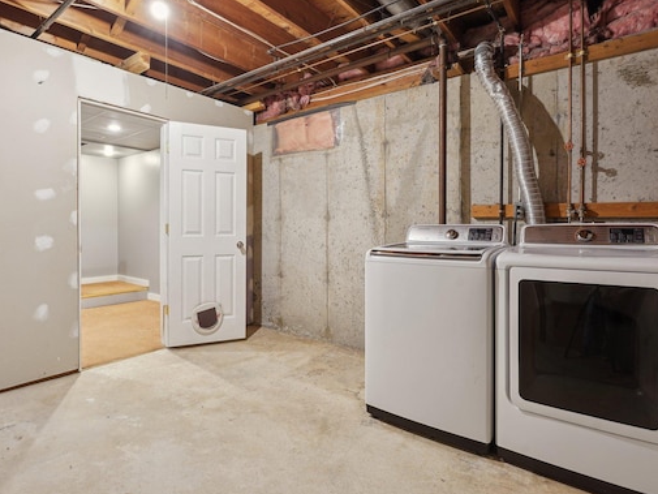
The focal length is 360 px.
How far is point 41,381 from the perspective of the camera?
2.47 m

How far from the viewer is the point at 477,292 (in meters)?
1.79

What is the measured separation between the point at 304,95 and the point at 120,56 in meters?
1.74

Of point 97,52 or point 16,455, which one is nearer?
point 16,455

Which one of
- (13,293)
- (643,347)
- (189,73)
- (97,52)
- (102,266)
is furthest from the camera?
(102,266)

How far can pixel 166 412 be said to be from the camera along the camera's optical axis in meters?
2.13

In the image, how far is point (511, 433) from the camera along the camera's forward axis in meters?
1.77

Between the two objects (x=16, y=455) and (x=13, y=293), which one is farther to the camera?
(x=13, y=293)

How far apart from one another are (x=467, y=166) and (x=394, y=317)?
142cm

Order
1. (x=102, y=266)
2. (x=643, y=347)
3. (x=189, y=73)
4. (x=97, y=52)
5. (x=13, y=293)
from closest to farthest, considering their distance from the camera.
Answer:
(x=643, y=347) → (x=13, y=293) → (x=97, y=52) → (x=189, y=73) → (x=102, y=266)

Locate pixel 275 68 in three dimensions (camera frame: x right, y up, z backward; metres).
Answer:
(-0.47, 1.55, -3.09)

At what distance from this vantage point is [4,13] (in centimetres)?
252

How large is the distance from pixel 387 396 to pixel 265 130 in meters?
2.93

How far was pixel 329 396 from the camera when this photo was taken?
2.41 m

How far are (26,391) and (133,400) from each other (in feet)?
2.56

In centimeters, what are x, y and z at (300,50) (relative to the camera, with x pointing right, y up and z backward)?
(-27, 178, -323)

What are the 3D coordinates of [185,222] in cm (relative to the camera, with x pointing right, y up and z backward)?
(-131, 23, -321)

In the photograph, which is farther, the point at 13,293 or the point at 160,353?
the point at 160,353

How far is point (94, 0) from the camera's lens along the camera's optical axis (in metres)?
2.23

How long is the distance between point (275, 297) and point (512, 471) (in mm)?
2597

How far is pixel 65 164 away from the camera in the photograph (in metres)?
2.54

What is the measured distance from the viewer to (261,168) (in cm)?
391

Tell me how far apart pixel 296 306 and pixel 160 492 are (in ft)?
7.43
